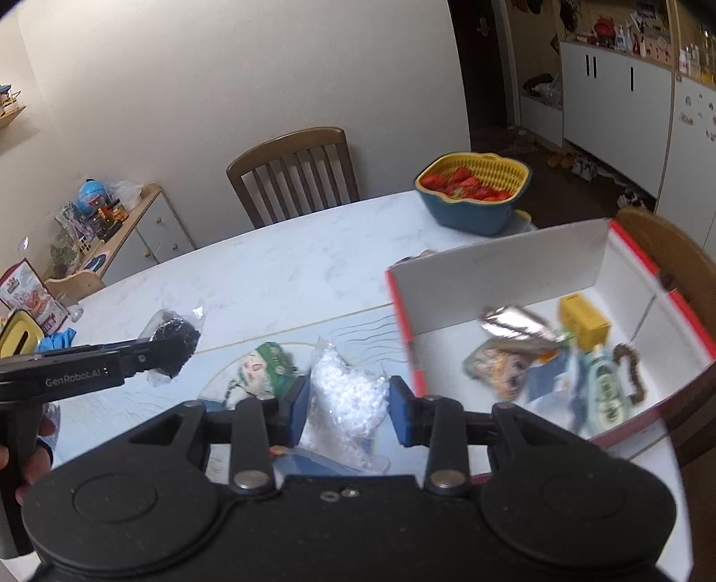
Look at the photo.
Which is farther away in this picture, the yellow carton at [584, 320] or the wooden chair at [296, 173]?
The wooden chair

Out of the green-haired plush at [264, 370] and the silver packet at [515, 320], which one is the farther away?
The green-haired plush

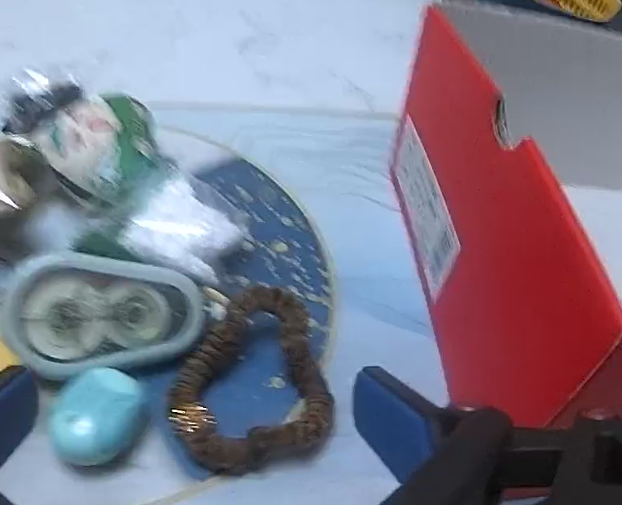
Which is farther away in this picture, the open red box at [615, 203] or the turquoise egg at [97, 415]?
The open red box

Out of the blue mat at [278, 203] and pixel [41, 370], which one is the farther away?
The blue mat at [278, 203]

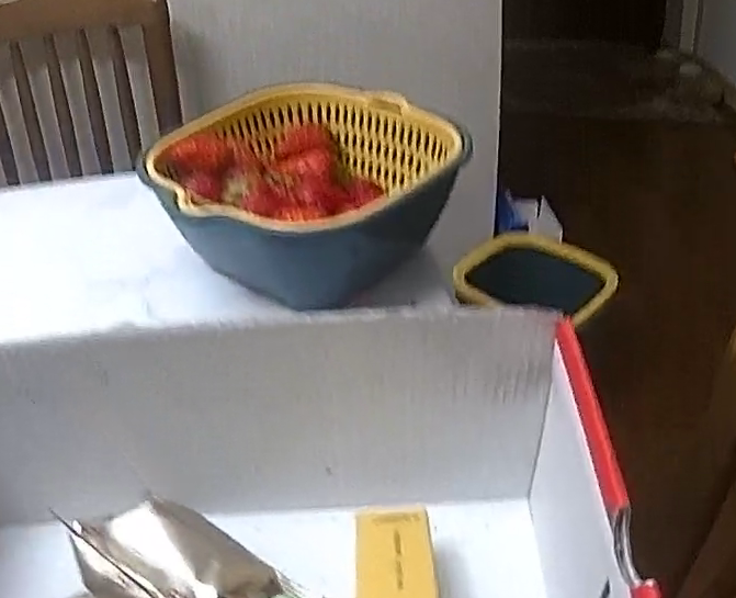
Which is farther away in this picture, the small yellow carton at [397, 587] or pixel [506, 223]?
Pixel [506, 223]

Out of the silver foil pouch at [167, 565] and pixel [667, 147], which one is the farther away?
Pixel [667, 147]

